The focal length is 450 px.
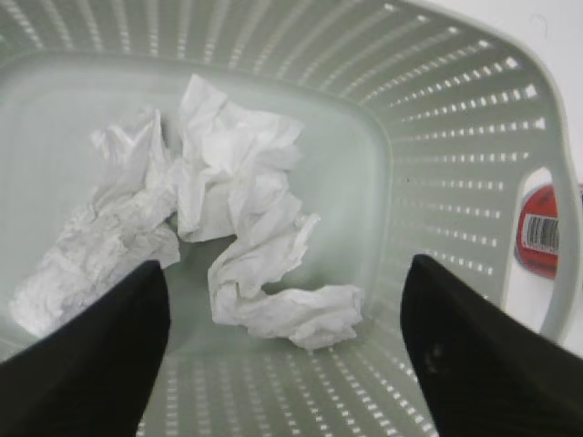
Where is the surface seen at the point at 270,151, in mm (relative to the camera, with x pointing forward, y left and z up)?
(192, 10, 22)

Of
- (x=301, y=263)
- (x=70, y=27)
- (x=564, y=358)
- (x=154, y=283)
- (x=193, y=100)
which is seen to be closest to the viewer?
(x=564, y=358)

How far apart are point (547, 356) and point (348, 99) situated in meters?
0.160

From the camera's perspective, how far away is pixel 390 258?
0.234 metres

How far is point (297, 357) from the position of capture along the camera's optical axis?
21.7 centimetres

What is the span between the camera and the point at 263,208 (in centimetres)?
19.7

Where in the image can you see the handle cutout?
(541, 231)

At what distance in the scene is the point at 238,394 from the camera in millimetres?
186

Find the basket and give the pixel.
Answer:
(436,136)

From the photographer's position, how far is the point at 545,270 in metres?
0.239

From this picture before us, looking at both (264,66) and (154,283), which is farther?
(264,66)

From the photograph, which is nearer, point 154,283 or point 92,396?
point 92,396

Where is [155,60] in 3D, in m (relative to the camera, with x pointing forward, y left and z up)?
(0.190, 0.058, 0.060)

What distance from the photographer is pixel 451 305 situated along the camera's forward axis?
0.093 meters

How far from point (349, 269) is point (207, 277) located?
7.2 centimetres

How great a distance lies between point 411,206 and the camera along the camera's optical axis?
226mm

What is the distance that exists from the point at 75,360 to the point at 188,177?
11.7 centimetres

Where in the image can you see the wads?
(245, 218)

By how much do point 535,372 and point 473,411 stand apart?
0.020m

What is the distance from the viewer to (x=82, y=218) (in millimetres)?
180
